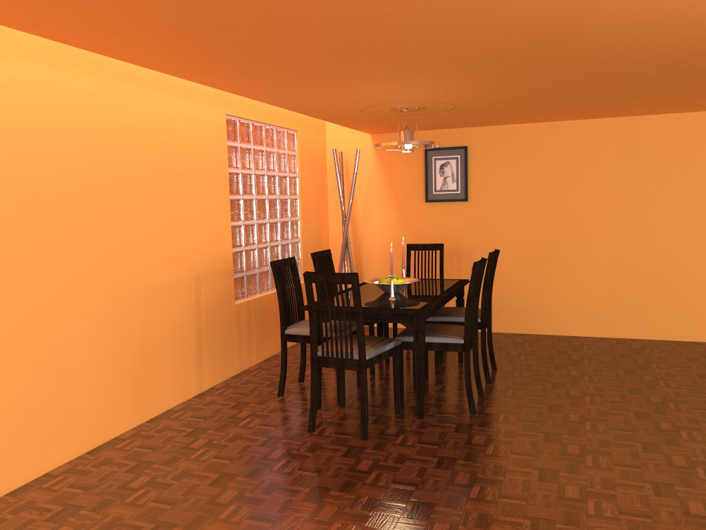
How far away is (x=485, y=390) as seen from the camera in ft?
11.8

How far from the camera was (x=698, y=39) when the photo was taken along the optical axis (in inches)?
93.4

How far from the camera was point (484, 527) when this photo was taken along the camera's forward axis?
2.10 meters

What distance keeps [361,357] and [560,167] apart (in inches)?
110

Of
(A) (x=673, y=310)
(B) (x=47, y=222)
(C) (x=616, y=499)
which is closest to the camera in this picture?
(C) (x=616, y=499)

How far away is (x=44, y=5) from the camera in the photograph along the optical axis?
69.4 inches

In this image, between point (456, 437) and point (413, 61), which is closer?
point (413, 61)

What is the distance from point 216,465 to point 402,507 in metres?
0.88

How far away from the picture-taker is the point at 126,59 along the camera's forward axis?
242cm

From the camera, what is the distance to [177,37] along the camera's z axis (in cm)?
214

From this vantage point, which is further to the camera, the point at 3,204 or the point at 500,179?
the point at 500,179

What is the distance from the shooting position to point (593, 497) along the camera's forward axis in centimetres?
229

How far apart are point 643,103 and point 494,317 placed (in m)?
2.01

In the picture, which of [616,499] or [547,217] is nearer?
[616,499]

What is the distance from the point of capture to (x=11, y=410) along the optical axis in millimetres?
2474

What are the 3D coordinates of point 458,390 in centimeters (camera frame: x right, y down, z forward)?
(63, 74, 363)

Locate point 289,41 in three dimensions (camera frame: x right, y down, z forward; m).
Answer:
(-0.23, -0.82, 2.24)

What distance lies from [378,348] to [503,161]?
2.58 meters

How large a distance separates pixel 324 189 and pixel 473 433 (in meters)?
3.06

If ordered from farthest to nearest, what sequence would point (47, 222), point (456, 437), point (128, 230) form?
point (128, 230), point (456, 437), point (47, 222)

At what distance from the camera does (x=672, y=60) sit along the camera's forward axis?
8.95 feet

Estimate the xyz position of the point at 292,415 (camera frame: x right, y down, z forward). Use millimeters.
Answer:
(-322, 805, 3268)

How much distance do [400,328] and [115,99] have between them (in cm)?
320
